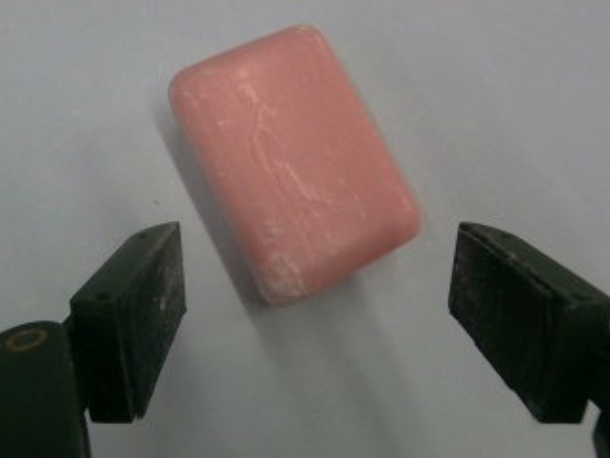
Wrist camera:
If I'm looking through this camera, how far away is pixel <609, 260>? [centimeters] Number only. 16.2
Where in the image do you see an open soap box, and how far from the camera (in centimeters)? not in frame
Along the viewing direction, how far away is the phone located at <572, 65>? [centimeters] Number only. no phone in this image
Does pixel <366, 86> fall at a range of less than 7 centimetres from the camera? no
Can you tell how far the soap located at <292, 161> is from the camera? [centimeters] Number only. 11.6
